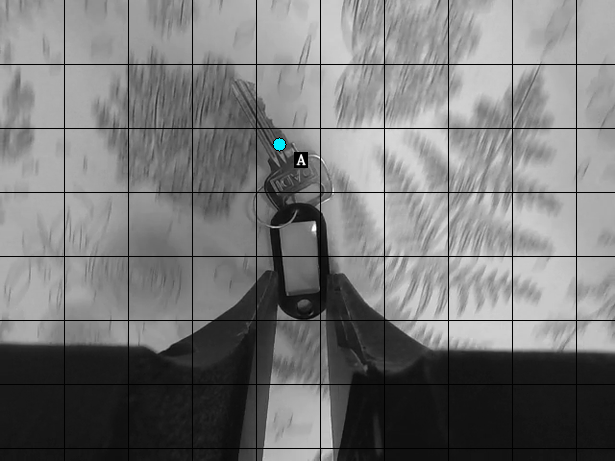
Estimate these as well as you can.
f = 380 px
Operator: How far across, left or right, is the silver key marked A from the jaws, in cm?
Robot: 0.8 cm left
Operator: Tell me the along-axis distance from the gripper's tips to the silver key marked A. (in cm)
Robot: 3.4 cm
